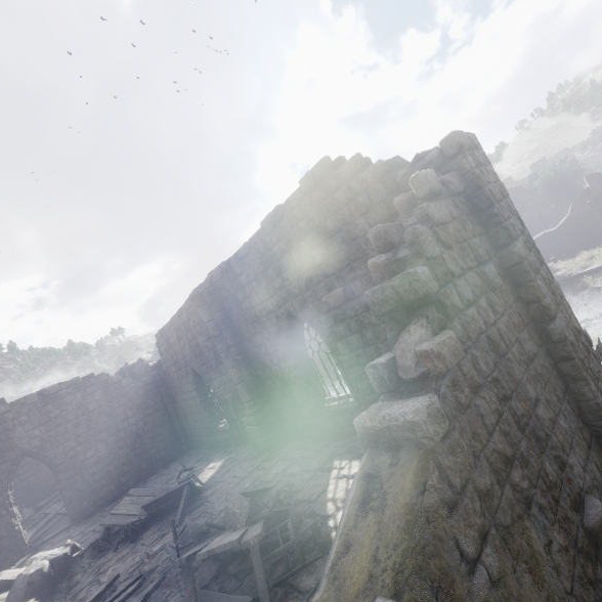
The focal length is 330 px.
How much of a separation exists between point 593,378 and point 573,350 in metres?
0.65

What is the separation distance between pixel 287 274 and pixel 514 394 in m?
6.69

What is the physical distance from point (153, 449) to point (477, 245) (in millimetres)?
19917

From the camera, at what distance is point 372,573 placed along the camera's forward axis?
2420 millimetres

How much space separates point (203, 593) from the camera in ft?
19.0

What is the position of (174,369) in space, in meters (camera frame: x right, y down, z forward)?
(-6.89, 3.69, 18.00)

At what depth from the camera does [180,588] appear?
671cm

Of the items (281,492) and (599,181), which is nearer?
(281,492)

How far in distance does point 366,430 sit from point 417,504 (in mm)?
821

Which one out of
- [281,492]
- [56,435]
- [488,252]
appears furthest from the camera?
[56,435]

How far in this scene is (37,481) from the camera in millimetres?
22557

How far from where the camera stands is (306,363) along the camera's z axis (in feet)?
35.6

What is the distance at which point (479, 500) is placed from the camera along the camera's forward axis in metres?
3.06

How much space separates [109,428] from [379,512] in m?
19.5

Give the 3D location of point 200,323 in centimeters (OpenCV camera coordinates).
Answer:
(-443, 95, 1445)

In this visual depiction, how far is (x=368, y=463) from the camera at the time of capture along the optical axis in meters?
3.12

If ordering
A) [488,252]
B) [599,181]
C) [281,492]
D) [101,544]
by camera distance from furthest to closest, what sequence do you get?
1. [599,181]
2. [101,544]
3. [281,492]
4. [488,252]

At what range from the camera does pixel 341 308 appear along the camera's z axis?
28.7 ft

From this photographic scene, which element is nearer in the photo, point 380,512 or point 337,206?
point 380,512

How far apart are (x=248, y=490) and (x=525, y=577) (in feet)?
24.0

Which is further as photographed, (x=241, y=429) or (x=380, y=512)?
(x=241, y=429)

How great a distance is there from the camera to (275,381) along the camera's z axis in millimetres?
11867

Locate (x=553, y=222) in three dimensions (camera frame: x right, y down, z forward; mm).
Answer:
(45938, -14311, 58926)
